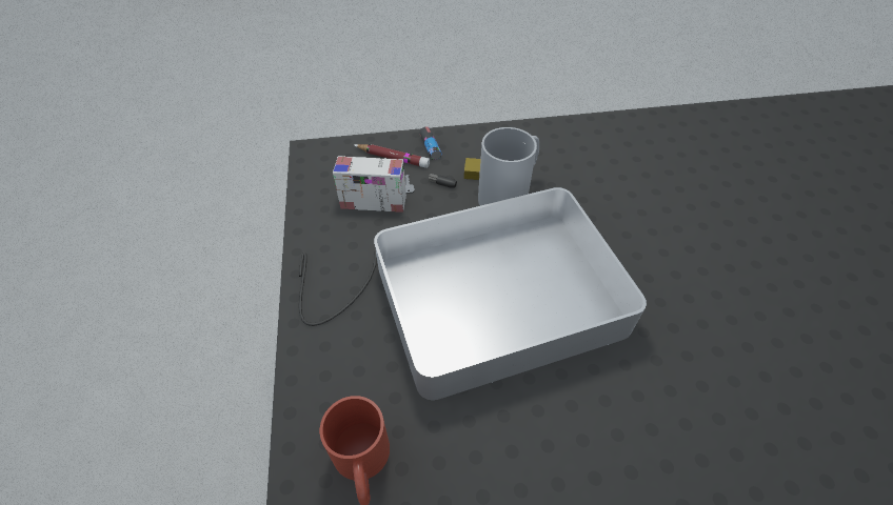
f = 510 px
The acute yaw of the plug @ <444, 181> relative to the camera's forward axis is 69 deg.
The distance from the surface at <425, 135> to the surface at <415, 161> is 65 millimeters.
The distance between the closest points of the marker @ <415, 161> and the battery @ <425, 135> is 8 millimeters.
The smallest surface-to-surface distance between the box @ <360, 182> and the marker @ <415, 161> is 70 millimeters.
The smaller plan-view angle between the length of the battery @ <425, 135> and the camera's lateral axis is 73 deg.
